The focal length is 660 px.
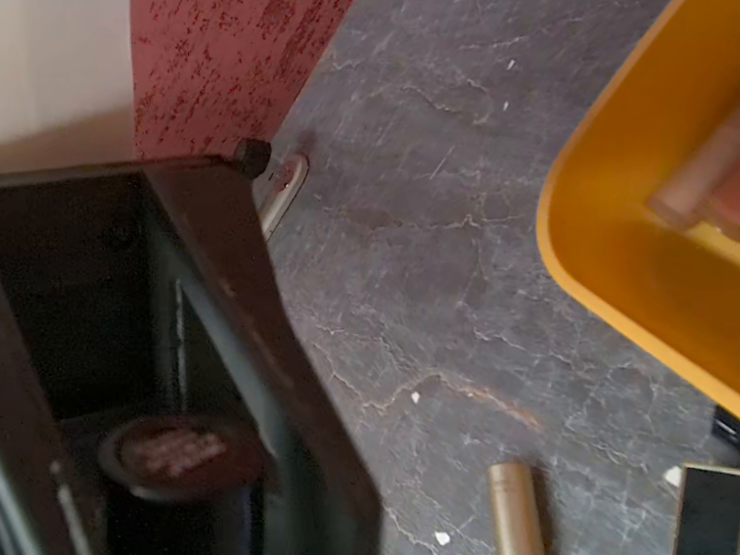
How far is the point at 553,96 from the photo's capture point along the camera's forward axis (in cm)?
44.2

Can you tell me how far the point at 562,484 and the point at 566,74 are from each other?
0.735ft

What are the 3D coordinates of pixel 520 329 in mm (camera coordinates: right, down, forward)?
(74, 27, 397)

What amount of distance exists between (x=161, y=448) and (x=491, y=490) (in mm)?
299

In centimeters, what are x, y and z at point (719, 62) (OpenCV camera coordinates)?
(14.1, -8.5, 34.1)

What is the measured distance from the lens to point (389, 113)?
551mm

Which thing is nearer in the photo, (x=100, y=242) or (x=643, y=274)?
(x=100, y=242)

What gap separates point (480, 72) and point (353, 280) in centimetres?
15.7

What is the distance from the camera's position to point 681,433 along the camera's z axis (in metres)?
0.325

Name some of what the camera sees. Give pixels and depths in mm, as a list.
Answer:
- round brown end cap (181,460): 71 mm

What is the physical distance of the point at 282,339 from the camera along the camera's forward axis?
0.319ft

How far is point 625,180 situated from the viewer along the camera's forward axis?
1.148ft

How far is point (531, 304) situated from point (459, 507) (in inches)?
4.31

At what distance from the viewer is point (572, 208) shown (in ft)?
1.097

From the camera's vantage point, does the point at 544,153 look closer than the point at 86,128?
No

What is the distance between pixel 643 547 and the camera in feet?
1.041

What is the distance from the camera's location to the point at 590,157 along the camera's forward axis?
0.336 metres

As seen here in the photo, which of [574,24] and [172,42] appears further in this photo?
[172,42]
